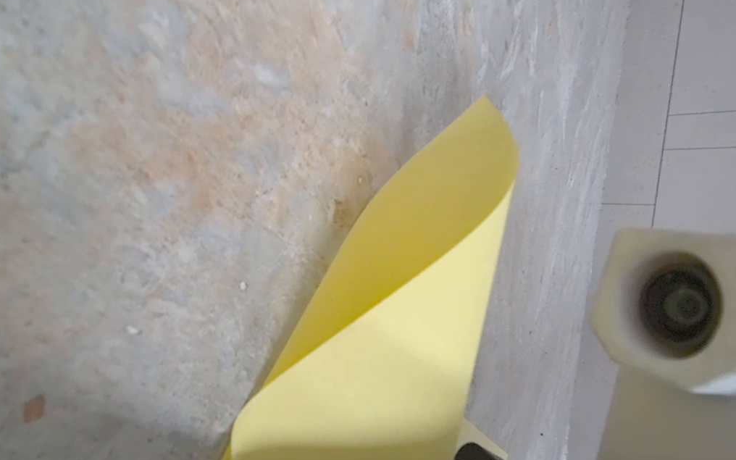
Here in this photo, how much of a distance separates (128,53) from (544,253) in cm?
32.7

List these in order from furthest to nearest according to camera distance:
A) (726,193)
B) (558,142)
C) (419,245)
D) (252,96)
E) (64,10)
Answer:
1. (726,193)
2. (558,142)
3. (419,245)
4. (252,96)
5. (64,10)

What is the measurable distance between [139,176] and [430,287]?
0.066 m

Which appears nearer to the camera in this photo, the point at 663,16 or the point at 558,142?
the point at 558,142

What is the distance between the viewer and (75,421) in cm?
5.9

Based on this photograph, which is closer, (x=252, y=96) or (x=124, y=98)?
(x=124, y=98)

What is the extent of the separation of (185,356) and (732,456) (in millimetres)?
113

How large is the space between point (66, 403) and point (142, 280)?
0.77 inches

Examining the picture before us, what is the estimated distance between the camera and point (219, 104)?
81 millimetres

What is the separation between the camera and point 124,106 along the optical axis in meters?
0.065

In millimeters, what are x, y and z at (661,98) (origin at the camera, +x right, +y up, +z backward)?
(312, 136, -657)

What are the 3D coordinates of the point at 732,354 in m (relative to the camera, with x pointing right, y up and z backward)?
(0.064, -0.022, -0.109)

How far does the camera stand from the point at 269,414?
3.67 inches

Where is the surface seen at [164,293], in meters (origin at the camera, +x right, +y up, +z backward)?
(-0.033, -0.010, -0.072)

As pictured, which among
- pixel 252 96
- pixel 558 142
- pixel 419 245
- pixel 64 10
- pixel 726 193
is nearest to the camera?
pixel 64 10

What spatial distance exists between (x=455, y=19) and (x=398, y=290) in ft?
0.347

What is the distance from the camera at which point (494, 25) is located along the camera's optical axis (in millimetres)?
214

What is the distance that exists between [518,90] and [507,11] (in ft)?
0.124

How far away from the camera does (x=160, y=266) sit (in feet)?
0.234

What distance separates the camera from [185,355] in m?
0.077

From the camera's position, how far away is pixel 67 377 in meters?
0.058

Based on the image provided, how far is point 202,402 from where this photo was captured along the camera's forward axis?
3.18 inches

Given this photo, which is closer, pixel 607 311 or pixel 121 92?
pixel 121 92
